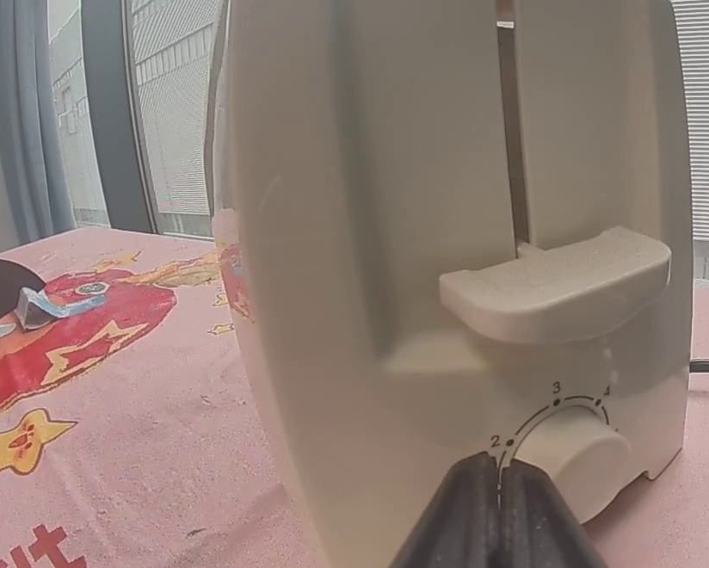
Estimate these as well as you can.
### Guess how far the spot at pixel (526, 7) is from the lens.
8.0 cm.

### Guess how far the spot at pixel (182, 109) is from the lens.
142.7 cm.

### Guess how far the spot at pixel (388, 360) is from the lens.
9.2 cm.

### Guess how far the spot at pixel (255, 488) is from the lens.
17.7 cm.

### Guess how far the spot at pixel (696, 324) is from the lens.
20.4 cm.

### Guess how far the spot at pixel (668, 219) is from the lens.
10.2 cm.

